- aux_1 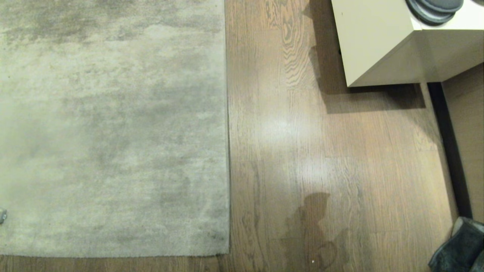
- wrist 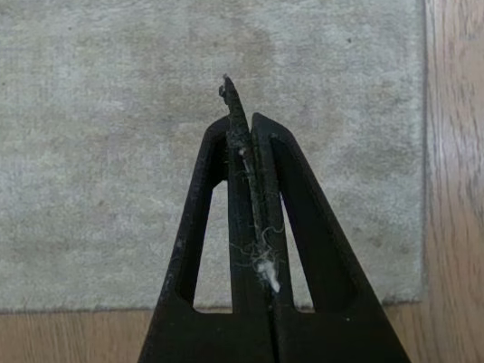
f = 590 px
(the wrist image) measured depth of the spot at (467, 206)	64.1 centimeters.
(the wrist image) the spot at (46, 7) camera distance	59.9 centimeters.
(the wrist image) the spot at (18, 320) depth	61.3 centimeters.
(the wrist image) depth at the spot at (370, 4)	61.8 centimeters.
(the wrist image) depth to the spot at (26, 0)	59.8 centimeters.
